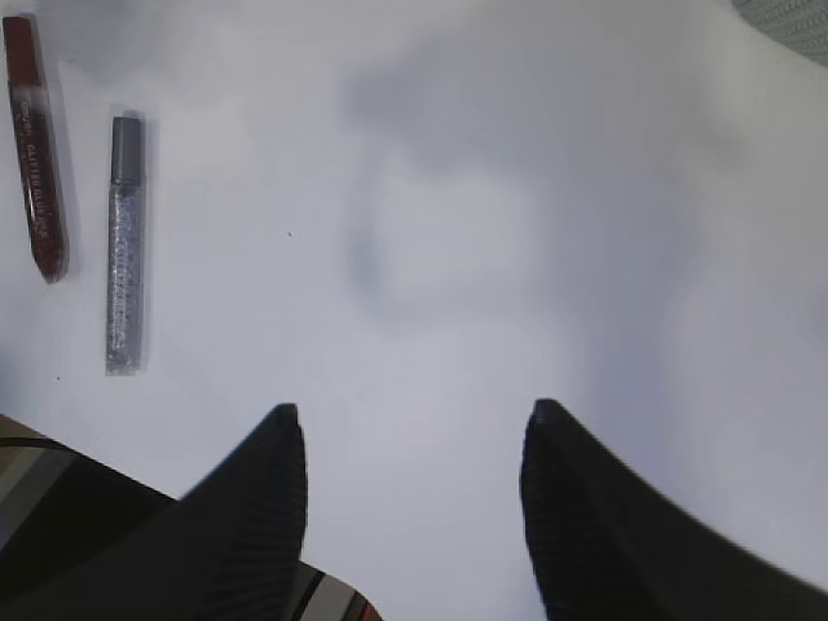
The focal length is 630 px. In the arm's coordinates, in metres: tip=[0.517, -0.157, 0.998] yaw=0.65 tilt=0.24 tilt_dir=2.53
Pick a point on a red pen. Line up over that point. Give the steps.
Red pen: pixel (27, 91)
Going straight down, the gripper lands at: (432, 256)
Error right in the image ≈ -0.198 m
Error up in the image ≈ 0.080 m
Image right, in the arm's axes = (cos(yaw), sin(yaw)) = (cos(0.65), sin(0.65)) = (0.796, 0.605)
Image up, in the arm's axes = (-sin(yaw), cos(yaw)) = (-0.605, 0.796)
Move = error right × image right + error up × image up = -0.198 × (0.796, 0.605) + 0.080 × (-0.605, 0.796) = (-0.206, -0.056) m
Target = tip + move = (0.517, -0.157) + (-0.206, -0.056) = (0.311, -0.213) m
Length of the move = √((-0.206)² + (-0.056)²) = 0.213 m
Lined up to begin with (within 0.02 m)? 0.213 ≥ 0.02, so no
